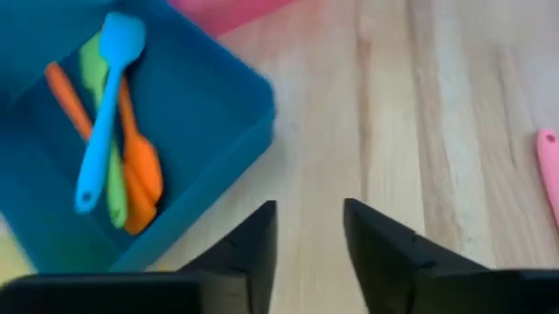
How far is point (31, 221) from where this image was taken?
19.5 centimetres

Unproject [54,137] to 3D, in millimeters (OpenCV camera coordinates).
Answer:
(-215, -21, 265)

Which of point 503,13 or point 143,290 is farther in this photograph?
point 503,13

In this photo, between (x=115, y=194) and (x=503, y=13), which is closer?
(x=115, y=194)

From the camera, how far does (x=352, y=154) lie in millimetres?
230

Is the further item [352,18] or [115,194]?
[352,18]

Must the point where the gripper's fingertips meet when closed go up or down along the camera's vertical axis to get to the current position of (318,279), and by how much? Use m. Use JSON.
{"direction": "down", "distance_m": 0.069}

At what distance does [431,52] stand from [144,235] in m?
0.272

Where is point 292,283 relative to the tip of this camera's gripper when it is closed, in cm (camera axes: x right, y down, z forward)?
(-0.2, 7.2, 9.9)

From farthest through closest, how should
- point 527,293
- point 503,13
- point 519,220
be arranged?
1. point 503,13
2. point 519,220
3. point 527,293

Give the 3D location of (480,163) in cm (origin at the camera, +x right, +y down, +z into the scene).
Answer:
(15.4, 0.3, 21.7)

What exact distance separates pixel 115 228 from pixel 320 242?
0.550 ft

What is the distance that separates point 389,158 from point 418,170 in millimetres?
23

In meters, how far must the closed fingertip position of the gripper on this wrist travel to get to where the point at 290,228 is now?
0.115

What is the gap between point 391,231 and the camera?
0.077 meters

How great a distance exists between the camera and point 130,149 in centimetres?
23.4

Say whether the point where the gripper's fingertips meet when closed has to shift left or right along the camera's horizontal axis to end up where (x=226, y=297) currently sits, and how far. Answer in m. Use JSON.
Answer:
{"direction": "left", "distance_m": 0.019}

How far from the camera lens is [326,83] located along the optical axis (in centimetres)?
25.0

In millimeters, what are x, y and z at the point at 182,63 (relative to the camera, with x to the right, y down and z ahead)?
(-96, -93, 271)

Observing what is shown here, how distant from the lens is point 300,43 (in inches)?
10.41

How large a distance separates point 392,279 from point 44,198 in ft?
0.863

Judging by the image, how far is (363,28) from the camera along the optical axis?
0.262 metres

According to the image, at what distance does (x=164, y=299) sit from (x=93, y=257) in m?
0.220

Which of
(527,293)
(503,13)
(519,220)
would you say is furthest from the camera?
(503,13)

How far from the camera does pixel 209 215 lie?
0.750 feet

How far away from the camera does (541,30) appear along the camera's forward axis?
0.241 metres

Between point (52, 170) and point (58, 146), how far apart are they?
24 mm
